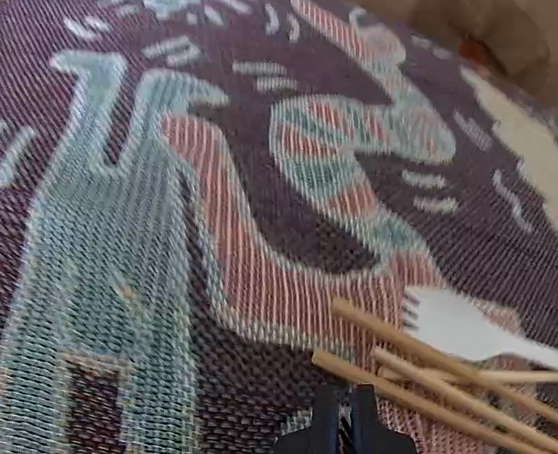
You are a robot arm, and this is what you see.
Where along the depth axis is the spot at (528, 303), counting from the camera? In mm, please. 185 millimetres
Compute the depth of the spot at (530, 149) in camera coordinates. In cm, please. 29.1 centimetres
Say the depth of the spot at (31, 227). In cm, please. 13.1 centimetres
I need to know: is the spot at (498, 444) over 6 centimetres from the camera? yep
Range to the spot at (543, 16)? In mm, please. 453 millimetres
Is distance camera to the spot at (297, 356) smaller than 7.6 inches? yep
